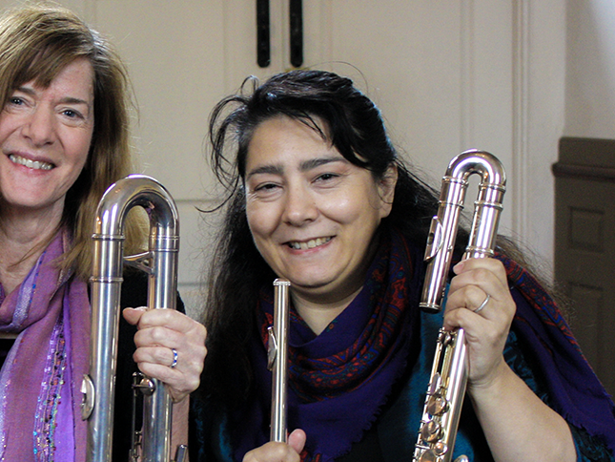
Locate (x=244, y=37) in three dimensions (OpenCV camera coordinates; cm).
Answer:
(-28, -85, 431)

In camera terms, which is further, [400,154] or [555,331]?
[400,154]

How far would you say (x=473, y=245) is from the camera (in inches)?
47.4

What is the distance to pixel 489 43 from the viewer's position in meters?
4.42

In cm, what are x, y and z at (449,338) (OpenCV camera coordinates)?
(17, 13, 121)

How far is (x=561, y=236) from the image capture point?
4301mm

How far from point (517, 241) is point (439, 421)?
0.72 meters

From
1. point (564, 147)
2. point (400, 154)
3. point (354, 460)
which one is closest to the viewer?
point (354, 460)

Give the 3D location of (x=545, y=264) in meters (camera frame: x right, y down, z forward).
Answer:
(0.46, 0.07, 1.97)

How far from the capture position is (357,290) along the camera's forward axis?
1.51 meters

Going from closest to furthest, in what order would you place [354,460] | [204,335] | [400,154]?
1. [204,335]
2. [354,460]
3. [400,154]

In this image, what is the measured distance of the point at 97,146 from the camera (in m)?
1.55

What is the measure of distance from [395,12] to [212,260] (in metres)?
2.93

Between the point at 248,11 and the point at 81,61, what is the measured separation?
115 inches

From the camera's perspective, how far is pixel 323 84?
148 centimetres

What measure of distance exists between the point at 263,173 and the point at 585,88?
119 inches

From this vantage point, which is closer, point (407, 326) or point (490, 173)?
point (490, 173)

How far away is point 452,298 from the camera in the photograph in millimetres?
1209

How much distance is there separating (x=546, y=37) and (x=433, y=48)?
0.48 metres

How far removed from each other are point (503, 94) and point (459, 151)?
319mm

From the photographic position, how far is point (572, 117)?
428cm

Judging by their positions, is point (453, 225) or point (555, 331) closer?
point (453, 225)

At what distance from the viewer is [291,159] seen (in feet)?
4.60
